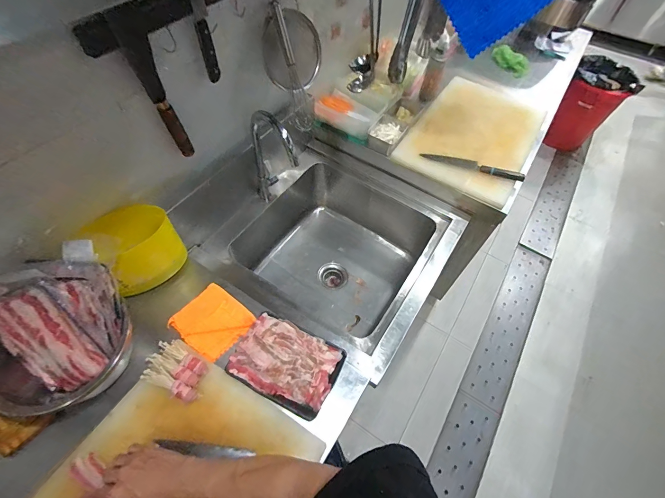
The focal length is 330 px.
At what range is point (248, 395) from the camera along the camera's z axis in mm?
672

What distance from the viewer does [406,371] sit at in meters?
1.454

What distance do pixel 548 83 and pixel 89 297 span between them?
182.0 cm

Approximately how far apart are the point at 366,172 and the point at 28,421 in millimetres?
1073

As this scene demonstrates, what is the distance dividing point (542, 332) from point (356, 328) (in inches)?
41.53

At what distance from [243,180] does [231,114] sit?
0.177m

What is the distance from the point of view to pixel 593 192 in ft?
6.980

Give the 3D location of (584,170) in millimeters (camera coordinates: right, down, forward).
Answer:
(1702, -526, 2200)

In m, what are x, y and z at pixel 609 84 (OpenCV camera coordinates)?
(1.713, -1.016, 2.024)

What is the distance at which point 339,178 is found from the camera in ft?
4.035

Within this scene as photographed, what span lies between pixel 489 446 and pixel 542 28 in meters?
1.803

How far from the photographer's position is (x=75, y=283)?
606 mm

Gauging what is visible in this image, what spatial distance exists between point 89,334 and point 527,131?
140.8 cm

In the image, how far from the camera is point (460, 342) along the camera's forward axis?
153.7cm

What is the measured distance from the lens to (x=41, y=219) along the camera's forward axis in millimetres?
700

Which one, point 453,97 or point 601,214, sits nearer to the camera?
point 453,97

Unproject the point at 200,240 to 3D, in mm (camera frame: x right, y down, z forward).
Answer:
(-372, -24, 933)

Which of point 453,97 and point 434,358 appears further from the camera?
point 434,358

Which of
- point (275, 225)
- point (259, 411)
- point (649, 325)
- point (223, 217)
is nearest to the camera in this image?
point (259, 411)

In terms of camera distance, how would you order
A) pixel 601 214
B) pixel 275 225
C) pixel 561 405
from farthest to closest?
pixel 601 214, pixel 561 405, pixel 275 225

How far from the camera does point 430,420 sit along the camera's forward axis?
53.16 inches

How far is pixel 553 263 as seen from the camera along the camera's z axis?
5.927ft

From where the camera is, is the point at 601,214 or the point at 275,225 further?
the point at 601,214
